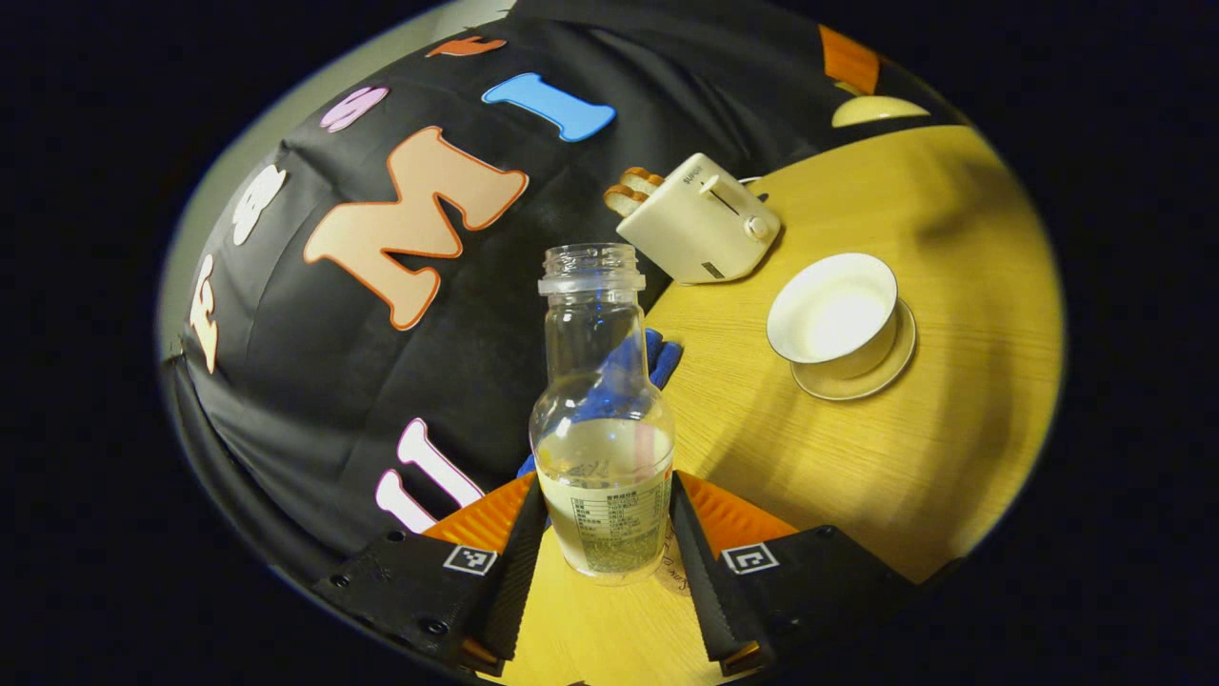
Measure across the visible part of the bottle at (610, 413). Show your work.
True span ≈ 5.1 cm
Opposite edges: (531, 413), (671, 413)
Apparent span = 671 - 531 = 140 px
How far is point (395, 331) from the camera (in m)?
0.420
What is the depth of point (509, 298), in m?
0.478
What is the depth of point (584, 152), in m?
0.466
